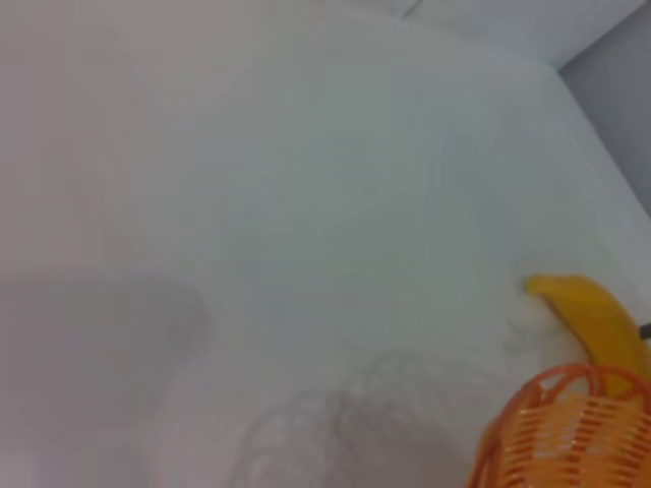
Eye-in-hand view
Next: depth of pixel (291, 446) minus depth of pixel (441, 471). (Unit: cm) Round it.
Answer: -5 centimeters
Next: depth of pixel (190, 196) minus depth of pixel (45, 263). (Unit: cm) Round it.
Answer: 6 centimeters
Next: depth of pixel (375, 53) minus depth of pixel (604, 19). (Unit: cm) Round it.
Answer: -25 centimeters
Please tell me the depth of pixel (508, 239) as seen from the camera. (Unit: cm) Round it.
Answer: 45 centimeters
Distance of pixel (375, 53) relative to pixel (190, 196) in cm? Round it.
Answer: 25 centimeters
